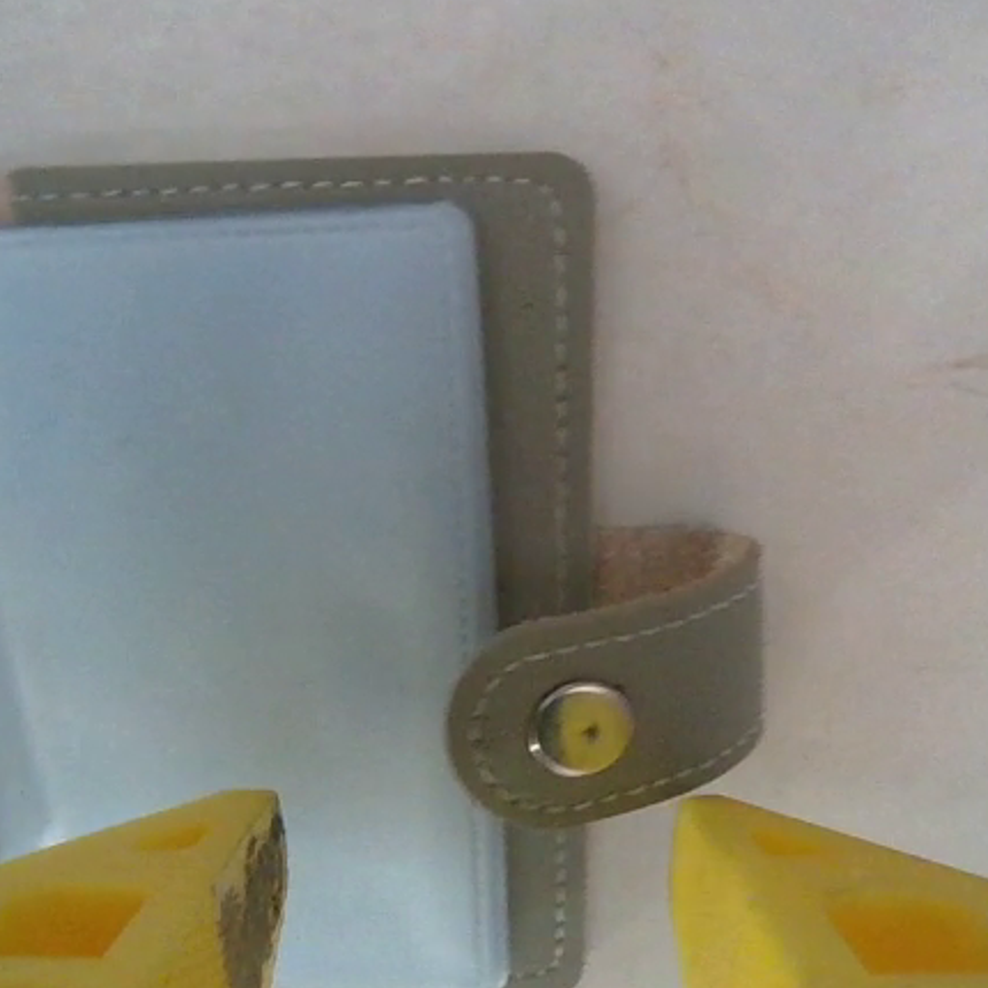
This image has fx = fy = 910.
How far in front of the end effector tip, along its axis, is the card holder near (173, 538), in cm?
2.4 centimeters
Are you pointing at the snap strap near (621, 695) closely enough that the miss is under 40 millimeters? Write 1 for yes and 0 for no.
1
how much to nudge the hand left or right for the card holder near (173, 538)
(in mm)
36 millimeters left
